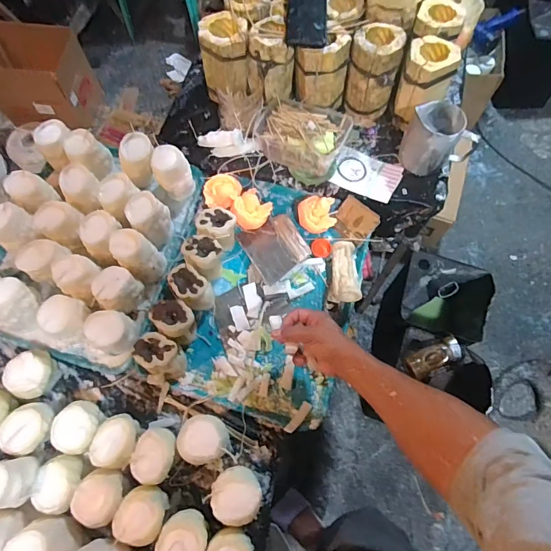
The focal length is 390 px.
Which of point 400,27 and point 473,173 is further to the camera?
point 473,173

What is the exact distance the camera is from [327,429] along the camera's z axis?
49.67 inches

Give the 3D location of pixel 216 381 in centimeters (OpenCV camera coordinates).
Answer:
(-10.3, 18.3, 68.2)

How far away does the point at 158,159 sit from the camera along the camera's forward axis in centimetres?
73.6

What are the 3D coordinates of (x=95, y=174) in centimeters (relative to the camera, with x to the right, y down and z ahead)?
(-35.4, -19.9, 77.4)

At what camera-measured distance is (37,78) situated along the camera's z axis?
1620 millimetres

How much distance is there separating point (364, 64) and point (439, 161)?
226 mm

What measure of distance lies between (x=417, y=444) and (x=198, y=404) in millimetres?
363

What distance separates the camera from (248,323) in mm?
720

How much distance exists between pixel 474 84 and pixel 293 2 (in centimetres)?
89.8

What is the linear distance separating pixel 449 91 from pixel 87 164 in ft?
2.527

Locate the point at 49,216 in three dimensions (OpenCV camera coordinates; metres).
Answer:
(-0.391, -0.102, 0.682)

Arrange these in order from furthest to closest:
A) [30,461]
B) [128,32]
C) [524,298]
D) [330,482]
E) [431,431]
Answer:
[128,32] > [524,298] > [330,482] > [30,461] > [431,431]

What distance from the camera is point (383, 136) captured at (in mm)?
822

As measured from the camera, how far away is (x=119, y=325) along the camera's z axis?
635mm

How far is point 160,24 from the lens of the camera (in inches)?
79.86

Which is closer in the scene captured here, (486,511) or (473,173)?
(486,511)

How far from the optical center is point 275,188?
0.817m

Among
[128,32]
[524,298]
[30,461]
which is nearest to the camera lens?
[30,461]

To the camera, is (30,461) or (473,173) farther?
(473,173)

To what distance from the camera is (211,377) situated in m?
0.693

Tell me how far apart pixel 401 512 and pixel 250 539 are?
0.809 meters

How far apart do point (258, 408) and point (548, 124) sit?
1.769 meters
